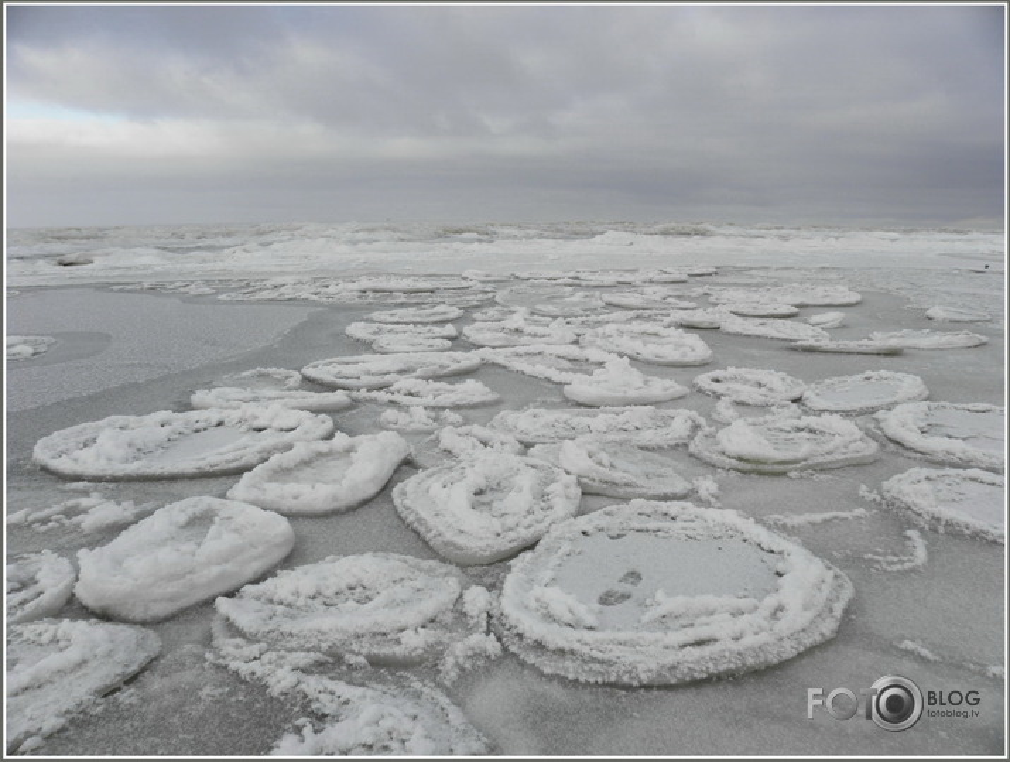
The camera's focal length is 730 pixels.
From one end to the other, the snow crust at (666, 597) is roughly 1.53 m.
